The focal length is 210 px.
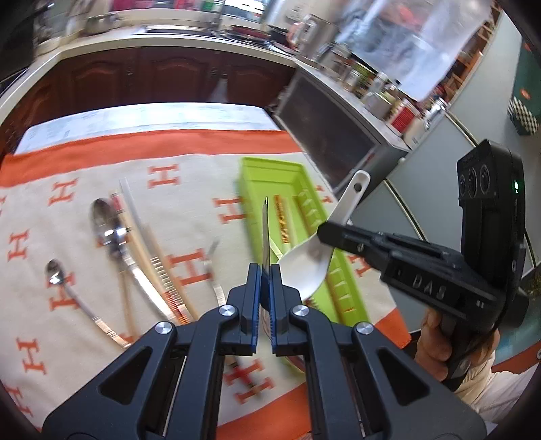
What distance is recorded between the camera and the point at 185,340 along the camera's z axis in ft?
0.212

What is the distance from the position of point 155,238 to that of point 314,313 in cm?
22.5

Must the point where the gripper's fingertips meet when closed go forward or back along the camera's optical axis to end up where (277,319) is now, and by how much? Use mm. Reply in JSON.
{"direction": "back", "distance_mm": 55}

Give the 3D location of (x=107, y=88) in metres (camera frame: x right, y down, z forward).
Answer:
(-0.641, -0.504, 0.541)

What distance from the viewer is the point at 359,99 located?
32.23 inches

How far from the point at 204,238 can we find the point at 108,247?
0.130 meters

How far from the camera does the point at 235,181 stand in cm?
34.4

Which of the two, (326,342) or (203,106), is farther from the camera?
(203,106)

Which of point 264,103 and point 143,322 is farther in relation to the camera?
point 264,103

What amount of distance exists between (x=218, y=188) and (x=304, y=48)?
1.044 m

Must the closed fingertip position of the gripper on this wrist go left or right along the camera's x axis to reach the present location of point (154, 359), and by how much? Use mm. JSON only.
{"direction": "left", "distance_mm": 36}

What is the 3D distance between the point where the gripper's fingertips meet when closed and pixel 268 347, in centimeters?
14.8

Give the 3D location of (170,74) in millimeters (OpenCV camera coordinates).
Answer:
(-394, -577, 659)

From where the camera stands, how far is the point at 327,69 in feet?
2.742

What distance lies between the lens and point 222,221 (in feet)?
0.948

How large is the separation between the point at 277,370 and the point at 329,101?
35.14 inches

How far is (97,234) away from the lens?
20.2 centimetres

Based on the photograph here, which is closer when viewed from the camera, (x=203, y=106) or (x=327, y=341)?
(x=327, y=341)

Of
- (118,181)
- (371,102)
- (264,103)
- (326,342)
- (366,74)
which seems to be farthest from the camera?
(264,103)

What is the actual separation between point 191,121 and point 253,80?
640mm

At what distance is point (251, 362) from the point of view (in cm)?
19.2

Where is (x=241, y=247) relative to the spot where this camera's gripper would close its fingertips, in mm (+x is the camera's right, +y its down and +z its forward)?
(-33, 11, 147)

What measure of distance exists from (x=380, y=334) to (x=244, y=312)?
0.056m

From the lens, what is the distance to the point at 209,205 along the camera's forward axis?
0.296 m

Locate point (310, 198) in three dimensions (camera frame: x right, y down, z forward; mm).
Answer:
(74, -24, 338)

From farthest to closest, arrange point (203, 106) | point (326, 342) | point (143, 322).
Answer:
1. point (203, 106)
2. point (143, 322)
3. point (326, 342)

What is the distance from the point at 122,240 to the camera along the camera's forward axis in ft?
0.685
